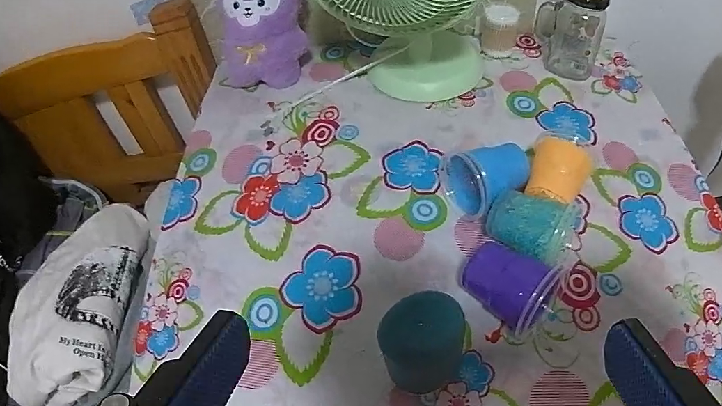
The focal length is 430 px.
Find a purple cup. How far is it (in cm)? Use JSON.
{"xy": [514, 285], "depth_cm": 35.1}
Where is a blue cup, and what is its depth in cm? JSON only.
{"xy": [495, 173], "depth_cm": 43.0}
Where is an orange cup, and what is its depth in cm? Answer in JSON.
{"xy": [560, 163], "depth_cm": 43.6}
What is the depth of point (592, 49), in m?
0.572
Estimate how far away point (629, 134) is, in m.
0.549
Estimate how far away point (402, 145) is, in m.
0.539
